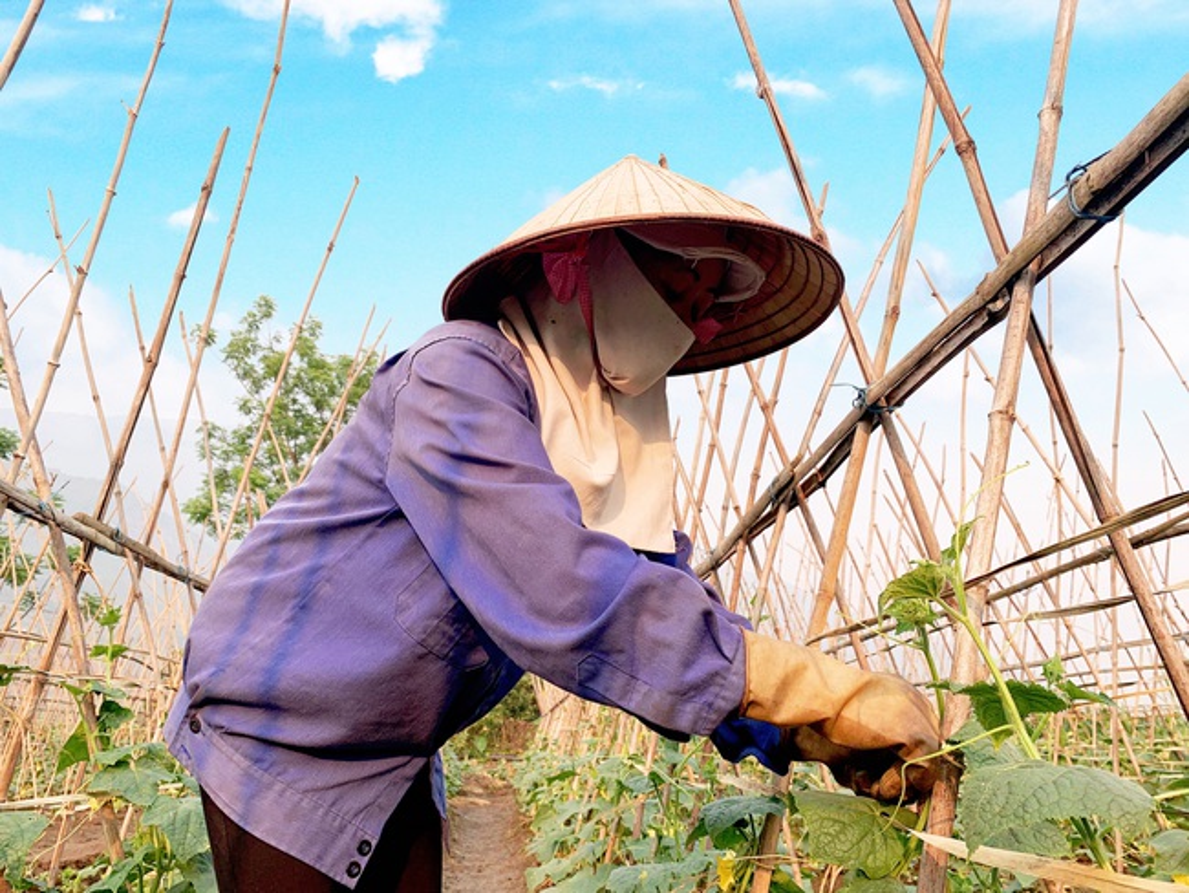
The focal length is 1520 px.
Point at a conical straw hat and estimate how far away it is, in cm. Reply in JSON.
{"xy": [670, 204], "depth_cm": 165.8}
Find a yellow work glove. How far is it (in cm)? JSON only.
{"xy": [844, 718], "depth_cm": 143.3}
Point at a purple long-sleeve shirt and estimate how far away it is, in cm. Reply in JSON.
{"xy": [428, 608], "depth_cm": 162.7}
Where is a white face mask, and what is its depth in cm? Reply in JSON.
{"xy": [631, 321], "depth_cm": 172.6}
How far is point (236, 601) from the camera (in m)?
1.709
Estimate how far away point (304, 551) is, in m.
1.703
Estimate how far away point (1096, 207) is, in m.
1.469
